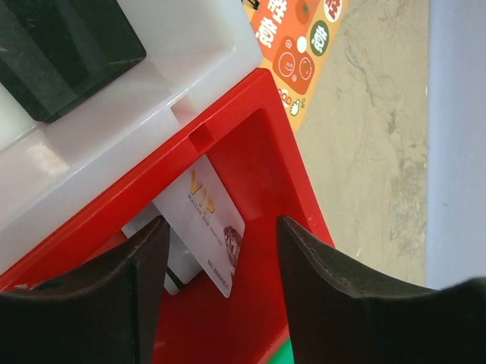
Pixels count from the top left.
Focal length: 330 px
Question: What's the camera depth reading for the thin card at 196,205? A rough figure will do.
Answer: Approx. 7 inches

Question: The thin card at 196,205 left of the gripper? Write 1 for yes and 0 for no.
Answer: 1

